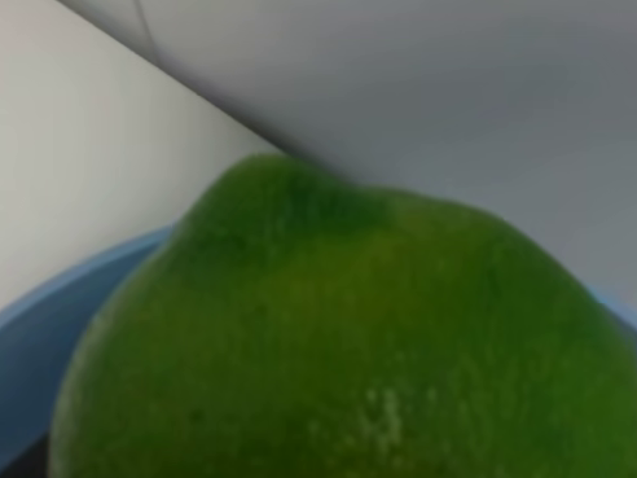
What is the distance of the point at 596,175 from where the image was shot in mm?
208

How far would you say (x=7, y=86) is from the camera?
332mm

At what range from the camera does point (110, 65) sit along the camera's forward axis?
1.105 feet

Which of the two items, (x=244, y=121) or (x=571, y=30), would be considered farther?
(x=244, y=121)

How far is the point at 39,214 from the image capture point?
11.78 inches

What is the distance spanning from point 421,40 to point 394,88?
1.03 inches

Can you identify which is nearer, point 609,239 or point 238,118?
point 609,239

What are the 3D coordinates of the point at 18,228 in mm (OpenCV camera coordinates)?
(-112, -4, 296)

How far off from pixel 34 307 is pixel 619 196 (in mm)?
152

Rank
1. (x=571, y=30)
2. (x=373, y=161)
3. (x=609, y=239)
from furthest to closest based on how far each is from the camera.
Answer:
1. (x=373, y=161)
2. (x=609, y=239)
3. (x=571, y=30)

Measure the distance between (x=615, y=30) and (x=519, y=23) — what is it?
0.95 inches

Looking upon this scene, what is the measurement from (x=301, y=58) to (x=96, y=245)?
0.342ft

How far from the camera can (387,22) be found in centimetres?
21.5

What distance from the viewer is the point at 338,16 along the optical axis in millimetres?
228

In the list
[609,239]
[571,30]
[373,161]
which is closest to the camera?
[571,30]

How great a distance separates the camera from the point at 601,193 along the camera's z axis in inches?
8.34

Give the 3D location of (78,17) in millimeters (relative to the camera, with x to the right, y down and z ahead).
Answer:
(-106, -98, 351)

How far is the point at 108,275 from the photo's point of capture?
0.195 m

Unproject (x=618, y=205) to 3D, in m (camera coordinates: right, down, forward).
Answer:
(0.081, -0.009, 0.211)

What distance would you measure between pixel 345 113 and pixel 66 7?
0.163 metres

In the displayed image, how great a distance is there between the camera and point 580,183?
21.4 centimetres

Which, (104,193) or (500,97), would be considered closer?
(500,97)

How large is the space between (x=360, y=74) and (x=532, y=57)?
2.58 inches
